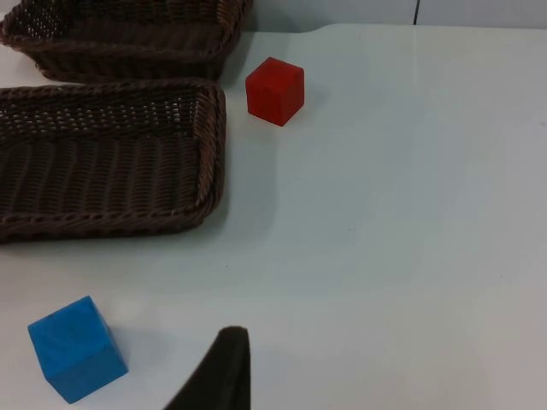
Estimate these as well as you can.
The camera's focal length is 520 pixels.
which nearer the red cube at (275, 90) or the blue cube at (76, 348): the blue cube
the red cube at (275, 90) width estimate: 2.9 inches
